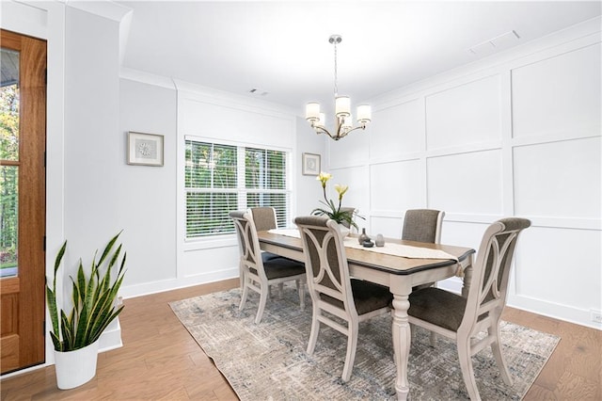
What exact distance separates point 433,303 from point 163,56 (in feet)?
11.2

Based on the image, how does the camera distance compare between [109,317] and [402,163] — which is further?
[402,163]

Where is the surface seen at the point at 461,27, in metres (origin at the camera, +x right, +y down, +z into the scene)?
(1.45, -1.56, 2.51)

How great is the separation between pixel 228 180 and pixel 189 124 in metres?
0.92

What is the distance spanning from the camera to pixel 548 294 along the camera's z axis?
2.74 meters

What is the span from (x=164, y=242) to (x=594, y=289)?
14.8 feet

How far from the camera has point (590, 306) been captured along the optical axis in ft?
8.20

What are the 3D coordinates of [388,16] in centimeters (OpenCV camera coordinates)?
(73, -154, 233)

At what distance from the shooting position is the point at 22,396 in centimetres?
163

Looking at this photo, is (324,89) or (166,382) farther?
(324,89)

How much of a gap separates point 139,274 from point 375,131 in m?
3.83

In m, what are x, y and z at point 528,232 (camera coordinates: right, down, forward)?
(2.35, 0.33, 2.87)

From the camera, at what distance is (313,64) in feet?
10.4

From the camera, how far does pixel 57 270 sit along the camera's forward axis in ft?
6.36

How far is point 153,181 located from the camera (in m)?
3.47

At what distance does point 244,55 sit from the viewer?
2.96m

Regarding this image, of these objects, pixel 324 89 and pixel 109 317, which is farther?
pixel 324 89

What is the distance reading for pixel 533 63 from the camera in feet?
9.25

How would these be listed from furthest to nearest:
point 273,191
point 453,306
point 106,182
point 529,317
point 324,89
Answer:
point 273,191 > point 324,89 > point 529,317 > point 106,182 > point 453,306

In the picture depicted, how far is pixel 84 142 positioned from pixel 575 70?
4.27m

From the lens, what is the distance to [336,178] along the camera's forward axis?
16.7 ft

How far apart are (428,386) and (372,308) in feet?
1.74

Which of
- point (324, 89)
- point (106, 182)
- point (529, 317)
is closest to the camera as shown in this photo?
point (106, 182)
